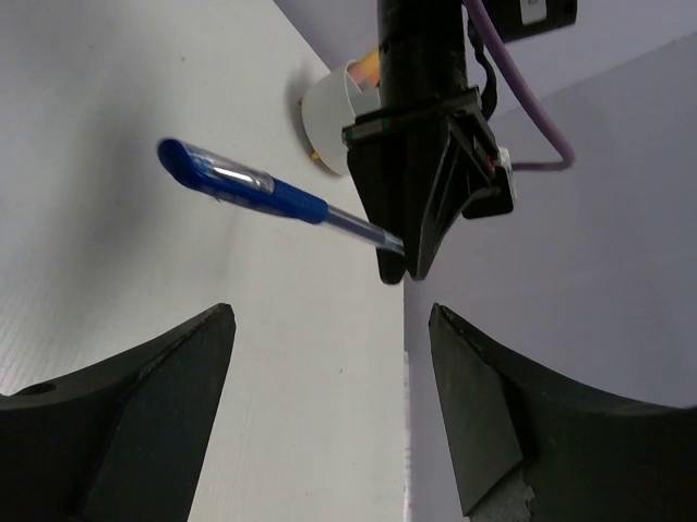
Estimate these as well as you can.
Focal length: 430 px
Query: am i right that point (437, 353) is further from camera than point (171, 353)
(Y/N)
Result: Y.
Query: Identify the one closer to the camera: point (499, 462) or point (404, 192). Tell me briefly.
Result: Pretty sure it's point (499, 462).
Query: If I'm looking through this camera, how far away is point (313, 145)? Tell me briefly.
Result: Approximately 60.6 cm.
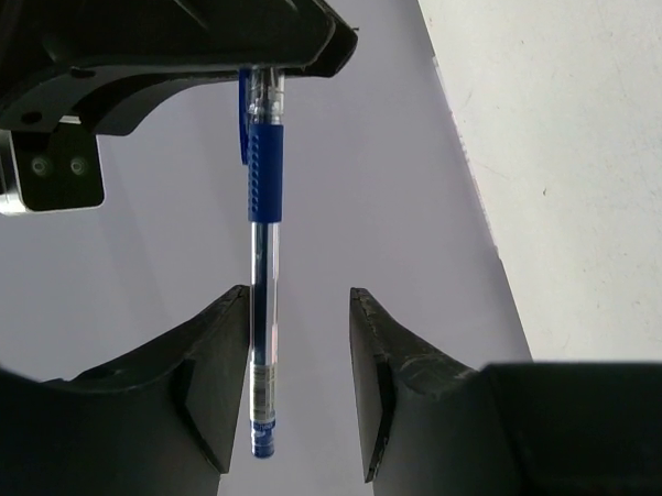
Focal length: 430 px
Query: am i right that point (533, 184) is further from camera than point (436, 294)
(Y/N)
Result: N.
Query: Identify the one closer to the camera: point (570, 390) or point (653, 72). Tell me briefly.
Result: Pretty sure it's point (570, 390).
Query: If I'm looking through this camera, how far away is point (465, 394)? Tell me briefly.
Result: Approximately 4.0 cm.
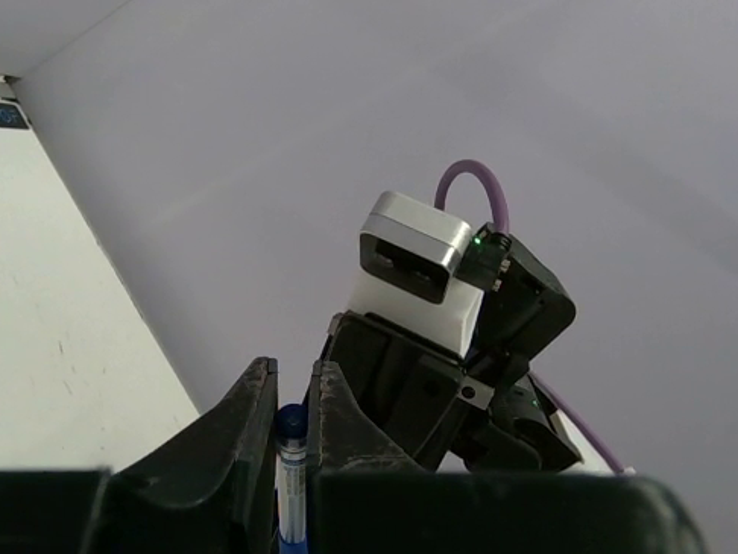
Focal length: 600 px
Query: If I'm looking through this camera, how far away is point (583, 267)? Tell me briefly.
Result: Approximately 74.0 cm.
